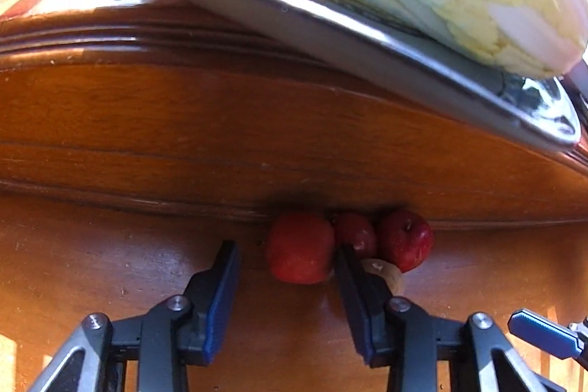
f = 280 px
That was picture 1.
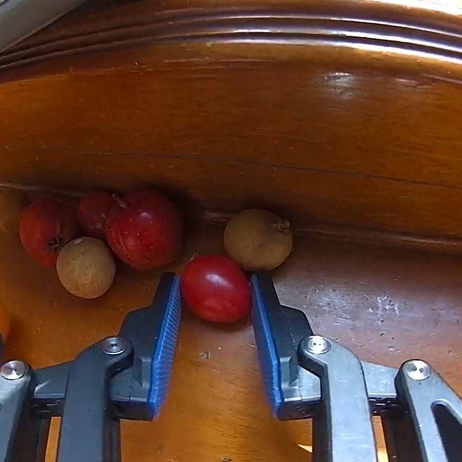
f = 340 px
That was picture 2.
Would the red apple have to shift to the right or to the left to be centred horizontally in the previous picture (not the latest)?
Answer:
left
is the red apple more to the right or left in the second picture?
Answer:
left
